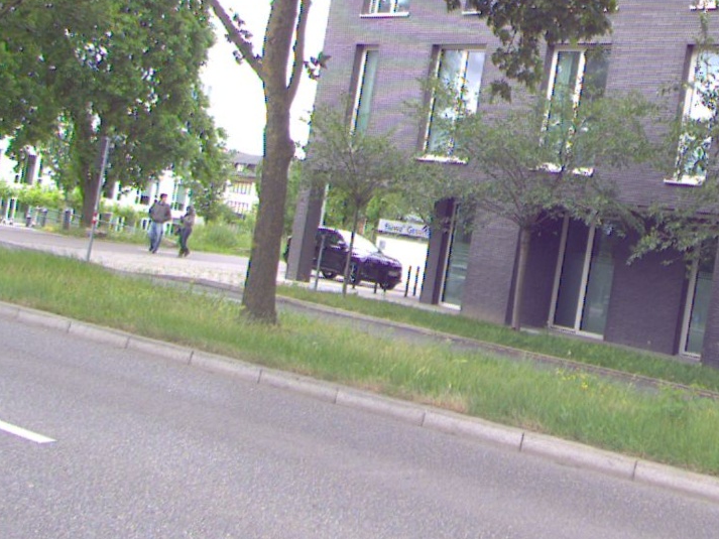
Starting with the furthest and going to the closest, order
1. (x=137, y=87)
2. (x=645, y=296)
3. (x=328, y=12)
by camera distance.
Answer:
(x=137, y=87) > (x=328, y=12) > (x=645, y=296)

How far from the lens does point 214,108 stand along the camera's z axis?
135ft

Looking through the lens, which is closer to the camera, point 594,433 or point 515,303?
point 594,433

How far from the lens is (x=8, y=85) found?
33383 mm

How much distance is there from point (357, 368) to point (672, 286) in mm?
12403

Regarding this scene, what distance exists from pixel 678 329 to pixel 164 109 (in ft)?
74.9

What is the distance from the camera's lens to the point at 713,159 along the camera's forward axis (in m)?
15.0

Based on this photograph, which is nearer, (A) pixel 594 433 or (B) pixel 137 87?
(A) pixel 594 433

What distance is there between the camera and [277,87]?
12591mm

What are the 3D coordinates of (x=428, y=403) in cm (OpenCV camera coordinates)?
(62, 113, 874)

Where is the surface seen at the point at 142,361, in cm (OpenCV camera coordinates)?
(-208, 87, 1045)

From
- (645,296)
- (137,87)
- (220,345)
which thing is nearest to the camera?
(220,345)

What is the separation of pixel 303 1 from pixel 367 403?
21.9 ft

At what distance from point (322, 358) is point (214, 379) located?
3.73ft

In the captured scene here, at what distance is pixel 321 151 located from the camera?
22146mm

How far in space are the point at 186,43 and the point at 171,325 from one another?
25.9m

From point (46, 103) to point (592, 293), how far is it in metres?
21.4

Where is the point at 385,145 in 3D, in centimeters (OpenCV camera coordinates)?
(61, -253, 2133)

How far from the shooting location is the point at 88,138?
127 feet

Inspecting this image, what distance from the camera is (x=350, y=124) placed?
22.7 meters

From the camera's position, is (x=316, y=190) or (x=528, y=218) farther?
(x=316, y=190)

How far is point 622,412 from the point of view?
926cm

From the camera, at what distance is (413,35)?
81.3 feet
